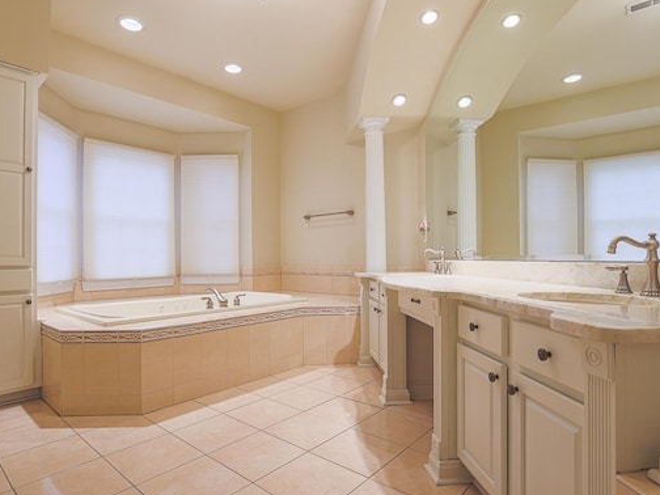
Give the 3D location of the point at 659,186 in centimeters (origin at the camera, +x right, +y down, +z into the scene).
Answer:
(113, -21, 135)

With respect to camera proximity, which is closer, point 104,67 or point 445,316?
point 445,316

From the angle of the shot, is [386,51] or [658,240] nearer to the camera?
[658,240]

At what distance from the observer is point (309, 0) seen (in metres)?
2.49

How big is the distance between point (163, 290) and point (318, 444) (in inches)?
105

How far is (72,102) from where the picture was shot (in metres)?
3.19

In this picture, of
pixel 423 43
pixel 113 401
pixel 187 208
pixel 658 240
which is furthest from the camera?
pixel 187 208

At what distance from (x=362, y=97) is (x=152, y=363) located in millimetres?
2382

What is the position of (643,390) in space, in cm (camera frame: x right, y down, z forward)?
(64, 30, 80)

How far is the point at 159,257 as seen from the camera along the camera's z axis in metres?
3.80

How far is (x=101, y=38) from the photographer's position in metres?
2.76

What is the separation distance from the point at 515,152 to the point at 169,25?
2.52 metres

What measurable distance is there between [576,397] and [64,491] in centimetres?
180

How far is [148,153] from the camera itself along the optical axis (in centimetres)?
374

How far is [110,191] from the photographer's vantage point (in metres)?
3.49

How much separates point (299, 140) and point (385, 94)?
1.49 meters

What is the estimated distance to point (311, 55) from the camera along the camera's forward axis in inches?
124

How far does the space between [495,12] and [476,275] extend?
1504 mm

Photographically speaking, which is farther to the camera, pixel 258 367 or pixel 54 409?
pixel 258 367

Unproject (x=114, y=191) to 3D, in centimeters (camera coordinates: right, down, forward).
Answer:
(-211, -54, 352)

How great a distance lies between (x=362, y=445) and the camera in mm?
1838

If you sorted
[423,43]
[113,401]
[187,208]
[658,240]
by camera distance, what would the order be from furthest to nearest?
[187,208]
[423,43]
[113,401]
[658,240]

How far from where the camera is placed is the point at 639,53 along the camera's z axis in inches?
56.9
